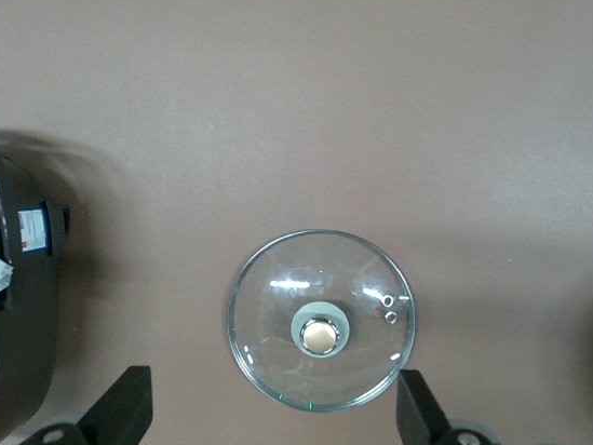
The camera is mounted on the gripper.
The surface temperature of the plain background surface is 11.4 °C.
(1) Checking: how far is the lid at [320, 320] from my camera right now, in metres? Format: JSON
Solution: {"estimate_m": 0.485}
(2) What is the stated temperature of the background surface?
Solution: 11.4 °C
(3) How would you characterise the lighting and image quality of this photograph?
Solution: The image is reasonably clear though slightly grainy, with soft lighting and bright reflections on the glass.
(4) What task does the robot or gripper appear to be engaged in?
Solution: The gripper appears to be positioned to pick up or to have set down a round glass lid.
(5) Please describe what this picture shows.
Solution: A transparent round lid with a central knob rests on a plain beige-grey surface, with two black gripper fingers at the bottom edge and part of a dark object bearing a white label at the left.
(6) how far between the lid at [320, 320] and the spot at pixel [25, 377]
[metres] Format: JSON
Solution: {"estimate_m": 0.341}
